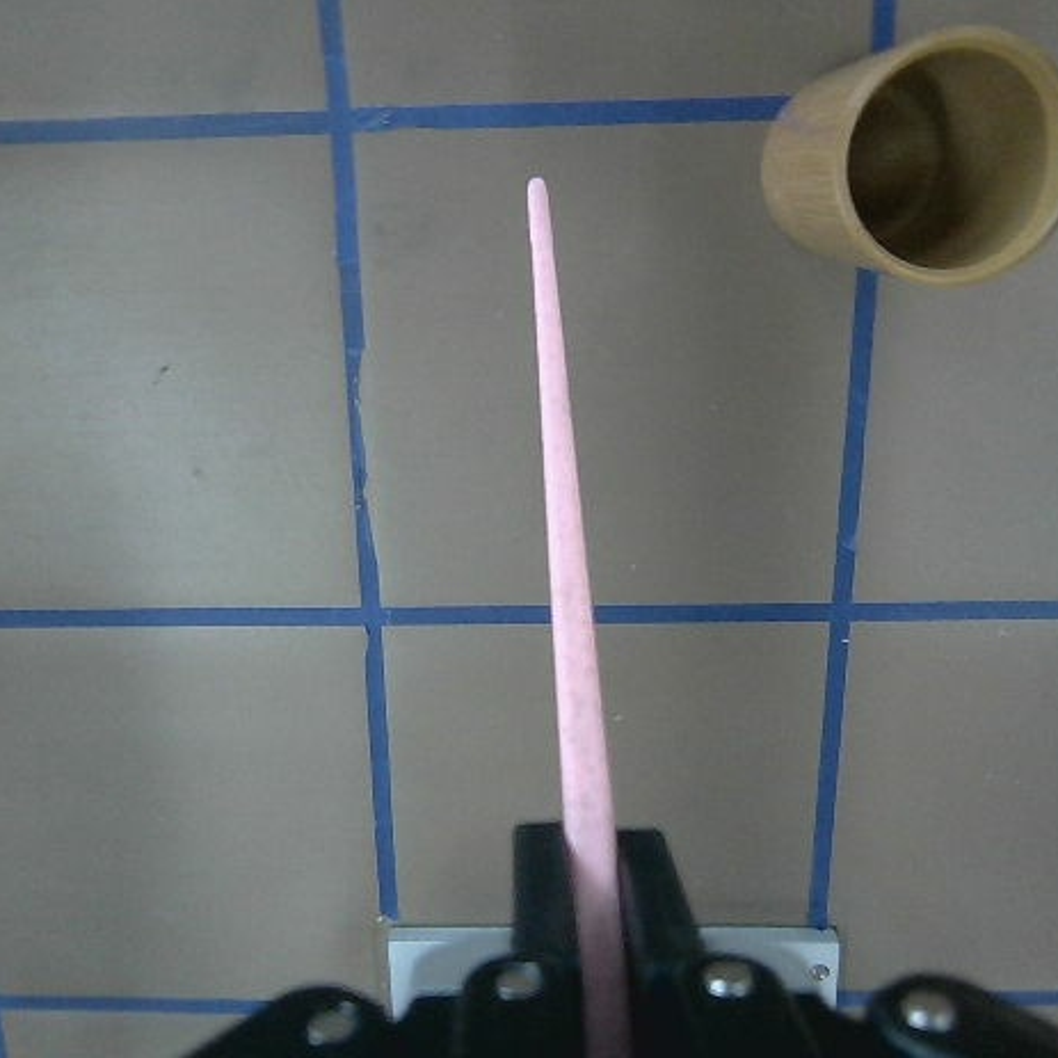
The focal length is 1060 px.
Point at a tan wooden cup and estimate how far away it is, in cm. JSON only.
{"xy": [922, 165], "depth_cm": 45.4}
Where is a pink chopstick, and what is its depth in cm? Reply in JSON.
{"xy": [590, 835], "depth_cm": 15.4}
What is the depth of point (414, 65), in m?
0.465
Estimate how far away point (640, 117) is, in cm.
46.8
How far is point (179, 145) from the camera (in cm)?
48.0
